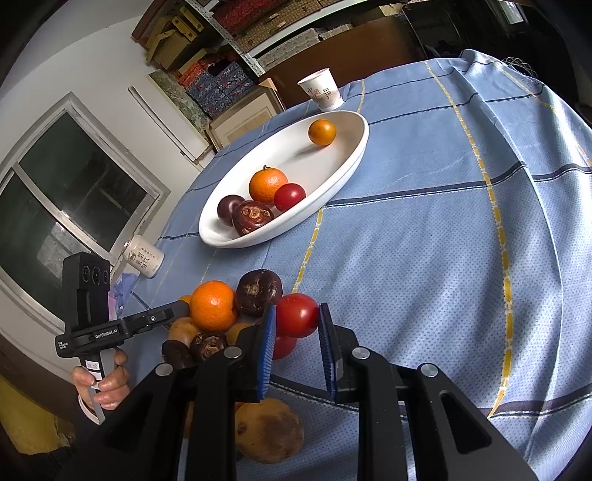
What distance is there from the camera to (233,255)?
269 mm

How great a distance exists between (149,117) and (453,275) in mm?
1777

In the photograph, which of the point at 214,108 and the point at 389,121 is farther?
the point at 214,108

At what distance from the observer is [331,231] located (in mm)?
201

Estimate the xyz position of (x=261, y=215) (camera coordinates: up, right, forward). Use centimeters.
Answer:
(3.7, -3.6, 22.4)

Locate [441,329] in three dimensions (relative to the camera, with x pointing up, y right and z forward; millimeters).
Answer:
(-44, 82, 105)

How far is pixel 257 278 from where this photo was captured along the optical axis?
0.609 feet

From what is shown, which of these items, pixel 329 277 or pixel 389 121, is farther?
pixel 389 121

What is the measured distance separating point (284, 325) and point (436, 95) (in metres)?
0.37

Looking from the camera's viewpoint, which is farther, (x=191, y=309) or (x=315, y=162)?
(x=315, y=162)

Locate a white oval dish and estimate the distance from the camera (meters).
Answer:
(343, 166), 0.181 meters

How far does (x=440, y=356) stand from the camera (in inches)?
3.83

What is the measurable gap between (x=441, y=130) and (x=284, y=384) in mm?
292

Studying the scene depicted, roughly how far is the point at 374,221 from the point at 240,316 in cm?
14.3

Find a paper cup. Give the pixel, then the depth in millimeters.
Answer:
[320,90], 364 millimeters

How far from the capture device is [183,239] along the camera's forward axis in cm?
42.0

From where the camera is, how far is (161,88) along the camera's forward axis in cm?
112.1

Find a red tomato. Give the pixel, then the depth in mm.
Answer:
(296,316), 121 mm

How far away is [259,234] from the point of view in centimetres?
19.5

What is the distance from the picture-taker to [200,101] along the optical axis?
1.35 m
